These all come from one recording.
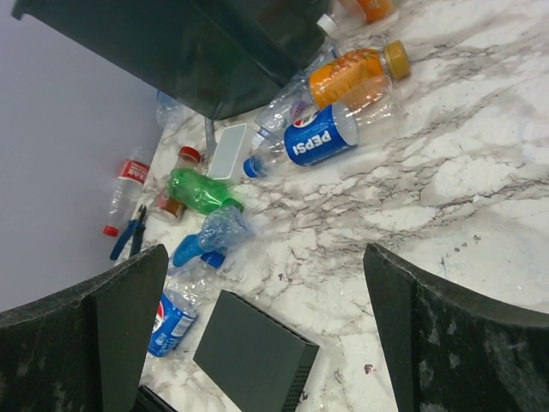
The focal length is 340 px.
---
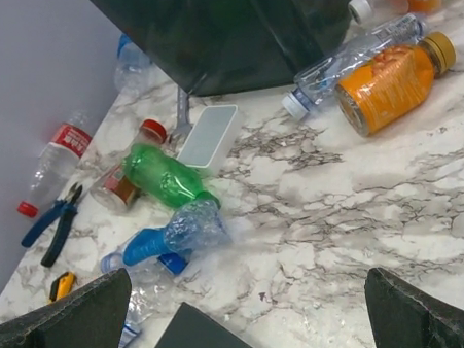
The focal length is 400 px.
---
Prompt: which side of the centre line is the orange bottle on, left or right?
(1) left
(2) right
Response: (2) right

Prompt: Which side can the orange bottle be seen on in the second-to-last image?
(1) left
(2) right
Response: (2) right

